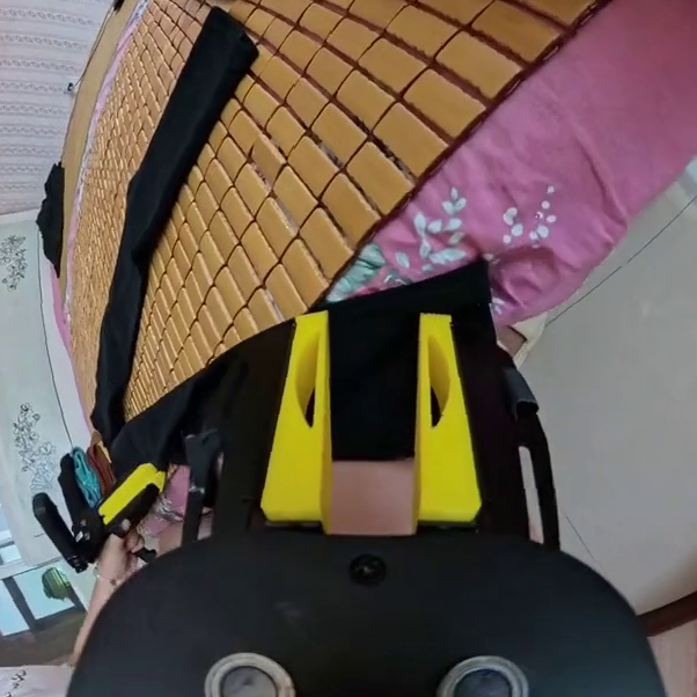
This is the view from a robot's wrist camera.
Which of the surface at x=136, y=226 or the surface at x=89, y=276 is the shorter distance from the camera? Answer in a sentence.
It's the surface at x=136, y=226.
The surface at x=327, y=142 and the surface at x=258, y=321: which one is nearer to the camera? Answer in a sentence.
It looks like the surface at x=327, y=142 is nearer.
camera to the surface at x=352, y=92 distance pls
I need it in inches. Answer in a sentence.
The surface at x=352, y=92 sits about 5.7 inches away.
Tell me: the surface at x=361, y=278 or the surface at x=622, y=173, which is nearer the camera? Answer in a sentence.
That's the surface at x=622, y=173.
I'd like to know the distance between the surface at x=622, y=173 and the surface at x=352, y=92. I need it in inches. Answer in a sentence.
It comes to 5.8 inches.
